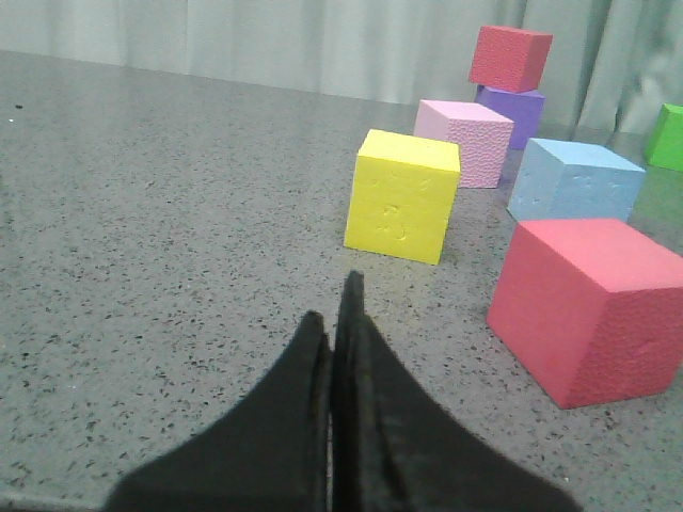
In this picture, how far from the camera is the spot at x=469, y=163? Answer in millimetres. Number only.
445
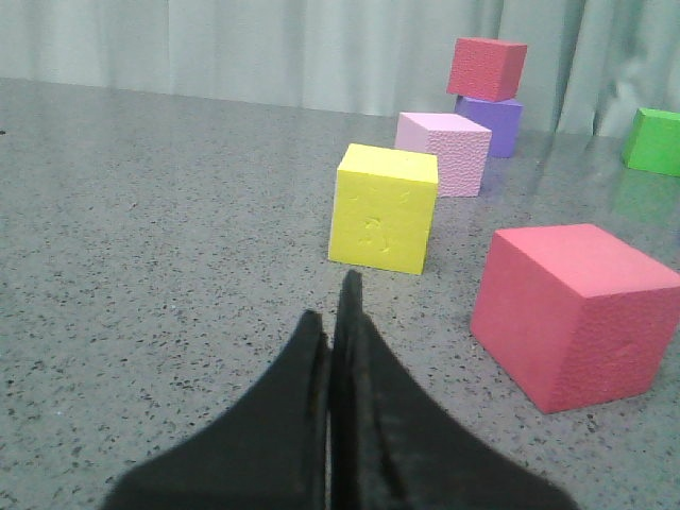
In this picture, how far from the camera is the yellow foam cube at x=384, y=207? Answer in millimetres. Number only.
309
